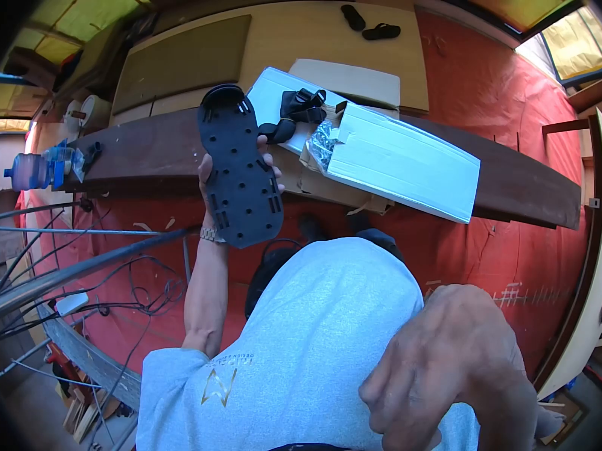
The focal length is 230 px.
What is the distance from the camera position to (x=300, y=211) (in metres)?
1.44

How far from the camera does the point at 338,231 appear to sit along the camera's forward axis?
4.298 ft

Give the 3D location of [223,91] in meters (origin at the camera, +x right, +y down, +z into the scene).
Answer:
(-0.145, -0.247, 0.358)

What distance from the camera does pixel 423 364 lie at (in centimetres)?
8.9

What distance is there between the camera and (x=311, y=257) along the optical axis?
379 mm

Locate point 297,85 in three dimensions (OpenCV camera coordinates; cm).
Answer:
(-1.1, -29.4, 42.2)

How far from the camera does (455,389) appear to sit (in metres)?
0.07

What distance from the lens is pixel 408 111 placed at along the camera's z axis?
1.09 metres

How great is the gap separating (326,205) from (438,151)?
0.88 meters

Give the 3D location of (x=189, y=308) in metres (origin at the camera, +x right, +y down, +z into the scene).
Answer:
(-0.220, 0.160, 0.393)

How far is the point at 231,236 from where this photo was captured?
0.40 m

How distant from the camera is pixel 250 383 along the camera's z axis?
0.628 feet

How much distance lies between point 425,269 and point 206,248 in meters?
1.38

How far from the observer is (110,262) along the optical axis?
53.4 cm

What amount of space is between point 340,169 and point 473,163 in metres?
0.30

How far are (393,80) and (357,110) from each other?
17.2 centimetres

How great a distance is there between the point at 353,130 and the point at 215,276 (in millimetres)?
379

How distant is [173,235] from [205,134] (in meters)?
0.66
